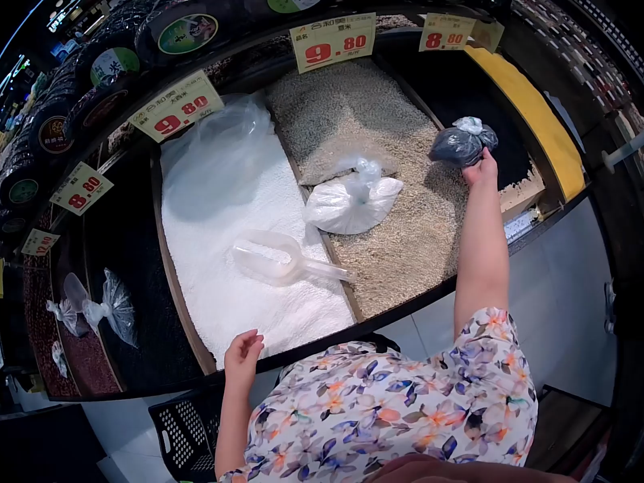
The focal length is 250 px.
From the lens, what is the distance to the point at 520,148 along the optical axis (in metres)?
0.607

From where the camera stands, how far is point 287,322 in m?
0.530

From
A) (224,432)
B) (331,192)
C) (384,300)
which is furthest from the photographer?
(384,300)

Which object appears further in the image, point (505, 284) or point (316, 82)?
point (316, 82)

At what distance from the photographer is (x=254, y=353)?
396 mm

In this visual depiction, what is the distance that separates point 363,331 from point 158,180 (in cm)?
72.9

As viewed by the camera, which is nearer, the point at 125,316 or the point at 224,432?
the point at 224,432

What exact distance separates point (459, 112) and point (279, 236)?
2.156ft

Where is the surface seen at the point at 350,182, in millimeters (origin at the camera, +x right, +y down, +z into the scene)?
(50, -103, 424)

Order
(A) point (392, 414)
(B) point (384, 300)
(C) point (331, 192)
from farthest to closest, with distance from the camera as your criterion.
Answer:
(B) point (384, 300), (C) point (331, 192), (A) point (392, 414)

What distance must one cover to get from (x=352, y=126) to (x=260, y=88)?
335 millimetres

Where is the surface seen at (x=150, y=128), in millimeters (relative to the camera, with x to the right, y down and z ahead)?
(-434, -293, 468)

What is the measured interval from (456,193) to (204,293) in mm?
684

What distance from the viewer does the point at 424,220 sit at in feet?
1.796

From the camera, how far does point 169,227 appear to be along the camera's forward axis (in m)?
0.590

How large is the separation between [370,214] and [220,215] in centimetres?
37.4

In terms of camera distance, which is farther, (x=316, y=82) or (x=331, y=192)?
(x=316, y=82)

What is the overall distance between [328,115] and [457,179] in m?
0.374

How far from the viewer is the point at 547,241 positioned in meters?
1.136

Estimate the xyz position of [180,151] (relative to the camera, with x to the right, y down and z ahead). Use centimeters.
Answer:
(-44.2, -28.6, 64.9)

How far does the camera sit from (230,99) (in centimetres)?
50.5

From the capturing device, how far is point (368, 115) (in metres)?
0.602

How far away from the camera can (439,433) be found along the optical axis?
0.162 meters
